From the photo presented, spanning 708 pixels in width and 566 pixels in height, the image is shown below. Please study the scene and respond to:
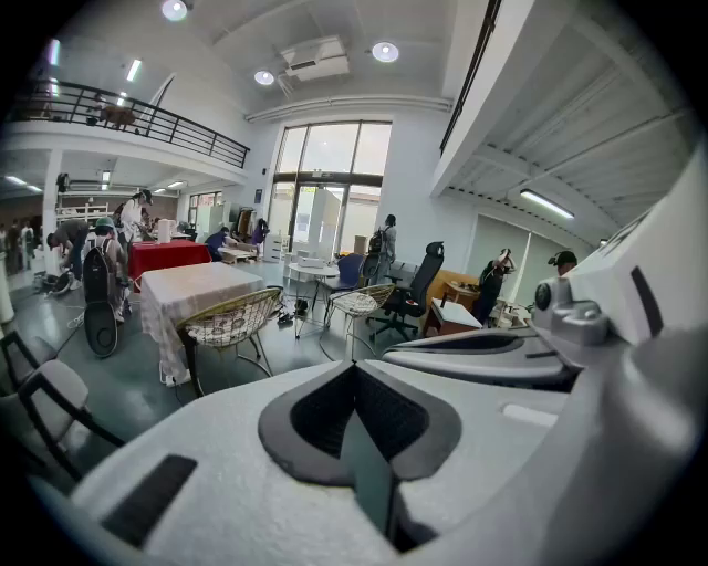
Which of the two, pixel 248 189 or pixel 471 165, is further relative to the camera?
pixel 248 189

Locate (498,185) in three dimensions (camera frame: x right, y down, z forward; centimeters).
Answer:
(268.8, -175.2, 229.8)

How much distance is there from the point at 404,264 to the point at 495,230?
96.54 inches

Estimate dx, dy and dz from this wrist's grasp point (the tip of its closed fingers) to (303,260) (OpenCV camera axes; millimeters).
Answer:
(-498, -231, 1458)

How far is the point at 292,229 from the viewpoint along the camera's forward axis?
4.686 metres

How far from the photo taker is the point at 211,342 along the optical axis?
1.920 feet

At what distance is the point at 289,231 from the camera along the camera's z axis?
184.95 inches

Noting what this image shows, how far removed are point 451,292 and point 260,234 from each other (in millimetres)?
5232

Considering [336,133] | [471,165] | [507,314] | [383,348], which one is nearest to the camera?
[383,348]

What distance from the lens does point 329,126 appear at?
3.828m

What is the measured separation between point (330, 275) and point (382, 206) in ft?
9.732

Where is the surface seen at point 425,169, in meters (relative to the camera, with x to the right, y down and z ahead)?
(1.675, -2.582, 3.366)

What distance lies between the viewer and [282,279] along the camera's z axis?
3.287m

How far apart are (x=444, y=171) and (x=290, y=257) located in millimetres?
3322

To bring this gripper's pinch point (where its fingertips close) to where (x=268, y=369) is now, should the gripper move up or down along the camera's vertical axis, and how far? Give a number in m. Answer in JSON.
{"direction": "down", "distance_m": 0.624}

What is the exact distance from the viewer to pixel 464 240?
347.7 centimetres

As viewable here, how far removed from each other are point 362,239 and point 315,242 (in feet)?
3.665

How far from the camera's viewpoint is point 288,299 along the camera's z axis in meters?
2.365

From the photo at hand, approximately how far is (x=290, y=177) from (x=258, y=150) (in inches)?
61.86

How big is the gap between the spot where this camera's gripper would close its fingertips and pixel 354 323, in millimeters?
1992

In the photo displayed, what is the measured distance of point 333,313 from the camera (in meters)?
2.203

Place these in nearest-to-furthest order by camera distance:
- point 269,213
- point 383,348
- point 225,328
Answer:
1. point 225,328
2. point 383,348
3. point 269,213

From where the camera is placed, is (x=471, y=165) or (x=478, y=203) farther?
(x=478, y=203)

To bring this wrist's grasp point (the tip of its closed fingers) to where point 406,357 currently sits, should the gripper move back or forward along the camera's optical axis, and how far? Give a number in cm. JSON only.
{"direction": "back", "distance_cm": 2.4}

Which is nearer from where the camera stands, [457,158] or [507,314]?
[457,158]

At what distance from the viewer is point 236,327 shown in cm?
76.7

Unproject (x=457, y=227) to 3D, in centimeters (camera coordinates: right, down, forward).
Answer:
(240.9, -120.7, 346.1)
